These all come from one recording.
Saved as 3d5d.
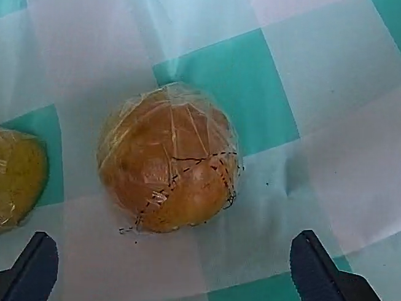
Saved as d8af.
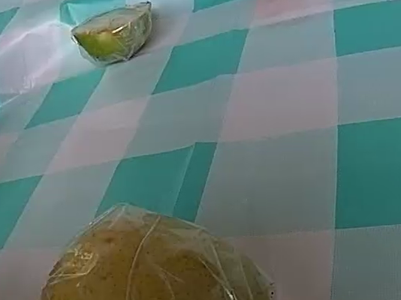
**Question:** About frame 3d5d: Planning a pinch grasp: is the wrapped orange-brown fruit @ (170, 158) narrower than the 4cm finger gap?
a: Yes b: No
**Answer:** b

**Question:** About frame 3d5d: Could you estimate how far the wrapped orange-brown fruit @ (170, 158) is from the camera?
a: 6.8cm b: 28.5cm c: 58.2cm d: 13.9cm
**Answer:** d

